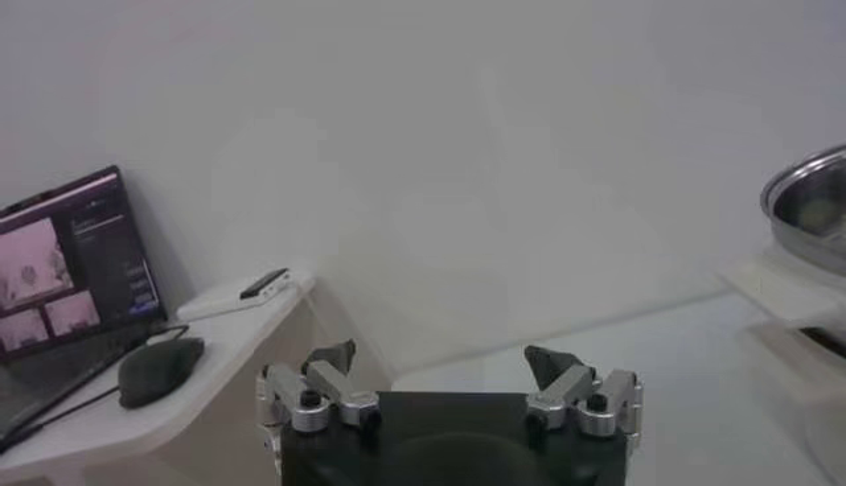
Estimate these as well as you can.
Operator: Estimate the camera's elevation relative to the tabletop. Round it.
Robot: About 0.38 m.
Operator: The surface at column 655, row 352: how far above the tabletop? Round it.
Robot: About 0.00 m.
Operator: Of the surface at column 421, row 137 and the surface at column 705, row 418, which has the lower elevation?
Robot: The surface at column 705, row 418.
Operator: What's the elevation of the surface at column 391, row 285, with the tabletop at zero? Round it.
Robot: About 0.14 m.
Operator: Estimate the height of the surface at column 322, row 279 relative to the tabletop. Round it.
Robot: About 0.19 m.
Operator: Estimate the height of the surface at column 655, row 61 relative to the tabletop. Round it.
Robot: About 0.32 m.
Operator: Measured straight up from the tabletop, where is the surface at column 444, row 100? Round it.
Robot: About 0.36 m.
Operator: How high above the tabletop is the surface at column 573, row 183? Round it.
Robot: About 0.21 m.
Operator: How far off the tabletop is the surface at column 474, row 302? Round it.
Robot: About 0.08 m.
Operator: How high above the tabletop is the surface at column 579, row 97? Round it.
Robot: About 0.31 m.
